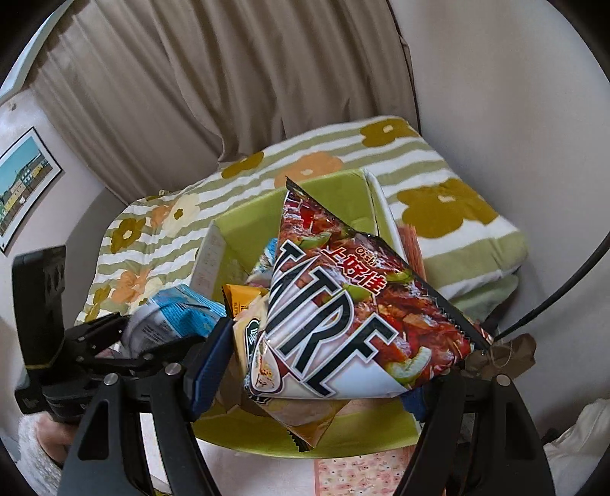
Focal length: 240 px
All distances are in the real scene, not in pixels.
distance from pixel (142, 96) to pixel (124, 131) is roughly 31.2 centimeters
Looking at pixel (312, 128) and pixel (354, 95), what sits nearer the lens is pixel (354, 95).
Seen from the camera, pixel (142, 96) lies at a depth of 86.8 centimeters.
